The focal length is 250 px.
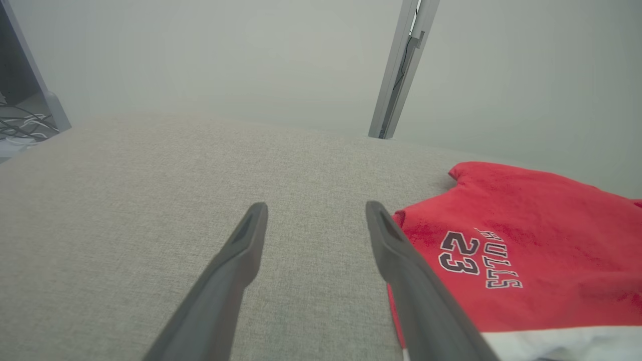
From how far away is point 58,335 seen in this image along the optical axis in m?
0.128

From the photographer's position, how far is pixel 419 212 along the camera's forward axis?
0.192 m

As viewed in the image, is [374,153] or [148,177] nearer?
[148,177]

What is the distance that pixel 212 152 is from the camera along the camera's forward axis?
0.950 feet

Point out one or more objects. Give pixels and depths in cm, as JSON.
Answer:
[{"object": "post", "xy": [398, 70], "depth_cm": 58.6}]

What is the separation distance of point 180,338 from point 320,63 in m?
0.627

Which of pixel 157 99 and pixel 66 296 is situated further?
pixel 157 99

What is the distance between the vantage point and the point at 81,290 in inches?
5.87

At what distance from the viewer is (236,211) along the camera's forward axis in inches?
8.44

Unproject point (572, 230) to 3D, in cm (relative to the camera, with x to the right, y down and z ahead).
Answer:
(20.6, 3.5, 19.3)

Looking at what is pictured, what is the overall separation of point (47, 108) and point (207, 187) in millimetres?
928

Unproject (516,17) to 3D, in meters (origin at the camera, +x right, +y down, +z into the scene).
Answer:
(0.412, -0.362, 0.498)

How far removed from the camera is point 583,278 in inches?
6.38

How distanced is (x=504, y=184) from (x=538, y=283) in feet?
0.309

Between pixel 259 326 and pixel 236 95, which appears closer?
pixel 259 326

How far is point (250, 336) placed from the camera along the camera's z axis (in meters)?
0.141

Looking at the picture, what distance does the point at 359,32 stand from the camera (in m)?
0.540

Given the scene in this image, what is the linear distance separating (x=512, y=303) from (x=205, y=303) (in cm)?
19.3
